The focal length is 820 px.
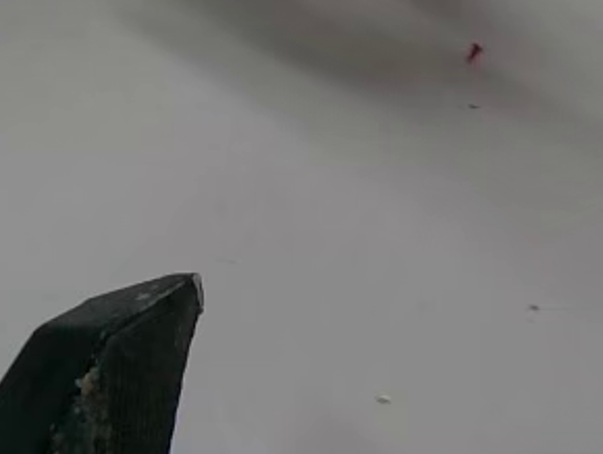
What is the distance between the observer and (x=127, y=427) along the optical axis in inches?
3.16

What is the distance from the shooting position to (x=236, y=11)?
0.237 meters

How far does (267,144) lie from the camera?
206 mm

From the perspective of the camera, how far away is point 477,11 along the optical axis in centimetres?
21.7

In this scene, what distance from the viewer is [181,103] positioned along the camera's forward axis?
22.1 cm

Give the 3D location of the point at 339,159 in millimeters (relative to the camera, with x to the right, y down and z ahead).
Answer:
(10, -16, 198)

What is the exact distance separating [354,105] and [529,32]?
5.0 cm

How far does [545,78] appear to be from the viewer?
0.653ft

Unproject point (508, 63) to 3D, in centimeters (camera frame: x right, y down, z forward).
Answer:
(5.3, -4.2, 20.4)

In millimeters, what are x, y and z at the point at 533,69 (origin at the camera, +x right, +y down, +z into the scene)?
(58, -40, 201)

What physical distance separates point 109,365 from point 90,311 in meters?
0.012

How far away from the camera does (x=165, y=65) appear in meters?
0.231

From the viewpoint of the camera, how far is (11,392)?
0.072 m

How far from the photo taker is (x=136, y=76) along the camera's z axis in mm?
231
